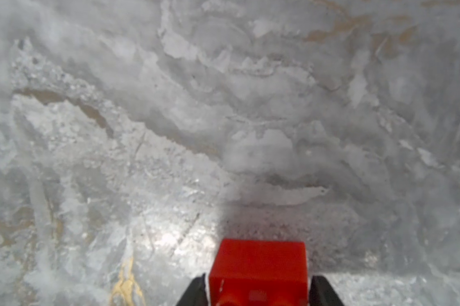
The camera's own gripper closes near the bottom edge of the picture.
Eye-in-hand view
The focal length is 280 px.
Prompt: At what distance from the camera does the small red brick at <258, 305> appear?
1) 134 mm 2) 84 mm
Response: 2

